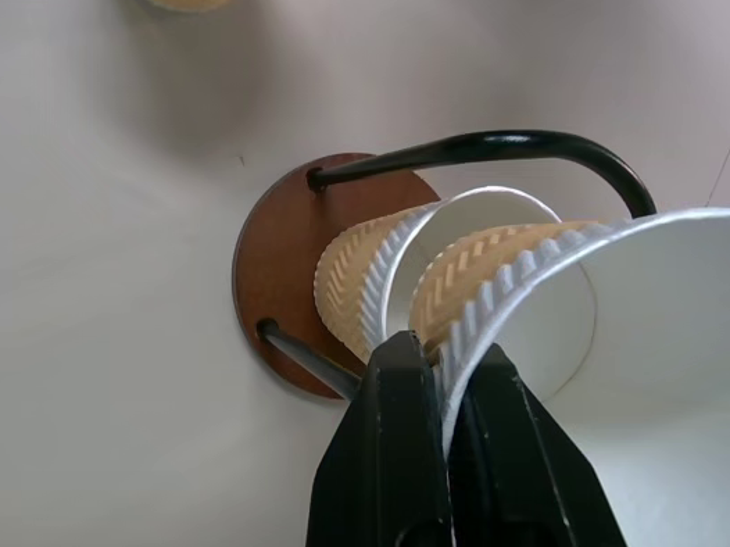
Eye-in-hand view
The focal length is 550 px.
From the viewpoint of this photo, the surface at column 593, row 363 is 13.6cm away.
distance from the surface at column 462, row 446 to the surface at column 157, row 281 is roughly 17.5cm
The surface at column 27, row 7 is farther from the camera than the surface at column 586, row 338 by 5.2cm.
